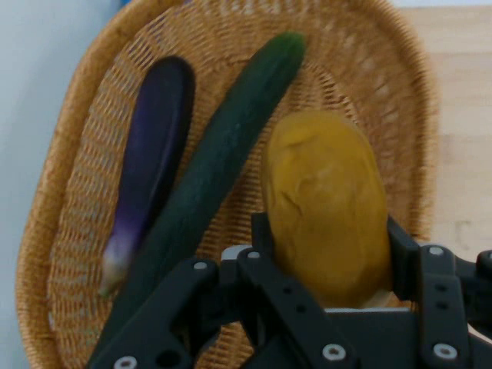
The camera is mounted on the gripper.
<question>Adding atmospheric haze in post, where far objects fade toward gray, which of the potato or the eggplant would keep more of its original color?</question>
<answer>the potato</answer>
<question>If the photo were cut vertically halfway between the potato and the eggplant, would the potato be on the right or left piece?</question>
<answer>right</answer>
<question>Cutting a strip off one side of this photo to lose the eggplant but keep the potato, which side should I cut, right or left?</question>
<answer>left</answer>
<question>With only the camera's flash lighting them and equally reflective surfaces, which should I tell someone will look brighter, the potato or the eggplant?</question>
<answer>the potato</answer>
